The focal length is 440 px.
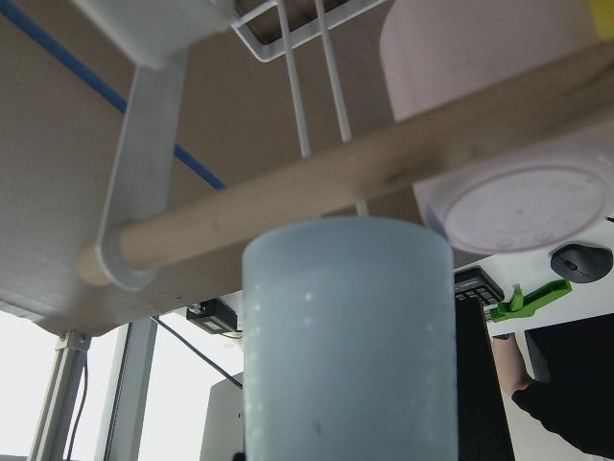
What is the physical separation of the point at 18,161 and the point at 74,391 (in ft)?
1.253

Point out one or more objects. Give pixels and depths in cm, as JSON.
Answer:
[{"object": "dowel", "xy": [336, 183], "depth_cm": 9.1}, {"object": "pale blue cup", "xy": [345, 336], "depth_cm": 9.8}]

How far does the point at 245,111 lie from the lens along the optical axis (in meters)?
0.300

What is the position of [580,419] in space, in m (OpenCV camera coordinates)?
(0.664, 0.463, 1.074)

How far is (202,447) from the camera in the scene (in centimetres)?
74.4

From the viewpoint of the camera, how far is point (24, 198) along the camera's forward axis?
14.60 inches

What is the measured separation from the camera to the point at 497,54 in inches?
5.08

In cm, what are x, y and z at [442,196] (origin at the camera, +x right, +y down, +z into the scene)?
(3.9, -0.9, 12.7)

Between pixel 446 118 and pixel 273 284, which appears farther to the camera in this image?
pixel 273 284

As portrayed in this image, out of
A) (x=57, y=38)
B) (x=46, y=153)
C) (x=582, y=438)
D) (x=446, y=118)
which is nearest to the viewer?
(x=446, y=118)

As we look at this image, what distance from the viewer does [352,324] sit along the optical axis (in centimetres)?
9.9

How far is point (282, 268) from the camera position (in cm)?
10.6

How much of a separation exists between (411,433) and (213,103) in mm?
248

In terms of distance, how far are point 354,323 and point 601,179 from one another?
0.077 metres

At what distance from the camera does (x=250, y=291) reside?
11.5 centimetres

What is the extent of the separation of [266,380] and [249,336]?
0.042 ft

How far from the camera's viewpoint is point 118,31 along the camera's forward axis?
0.254ft

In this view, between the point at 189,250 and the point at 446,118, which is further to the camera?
the point at 189,250
